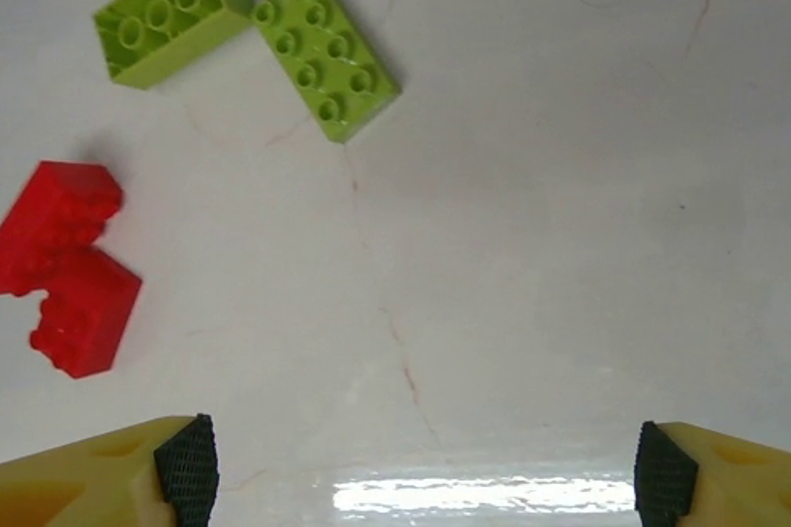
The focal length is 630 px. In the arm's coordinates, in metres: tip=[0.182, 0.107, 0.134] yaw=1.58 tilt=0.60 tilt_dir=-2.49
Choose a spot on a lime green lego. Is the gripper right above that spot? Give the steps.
Lime green lego: pixel (194, 0)
Spot straight below the gripper: (567, 327)
Offset right in the image ≈ -0.144 m
Offset up in the image ≈ 0.122 m
Image right, in the arm's axes = (cos(yaw), sin(yaw)) = (cos(1.58), sin(1.58)) = (-0.009, 1.000)
Image up, in the arm's axes = (-sin(yaw), cos(yaw)) = (-1.000, -0.009)
Move = offset right × image right + offset up × image up = -0.144 × (-0.009, 1.000) + 0.122 × (-1.000, -0.009) = (-0.121, -0.145) m
New position = tip + move = (0.182, 0.107) + (-0.121, -0.145) = (0.061, -0.038) m
Length of the move = √((-0.121)² + (-0.145)²) = 0.189 m
Lined up (within 0.02 m)? 0.189 ≥ 0.02, so no
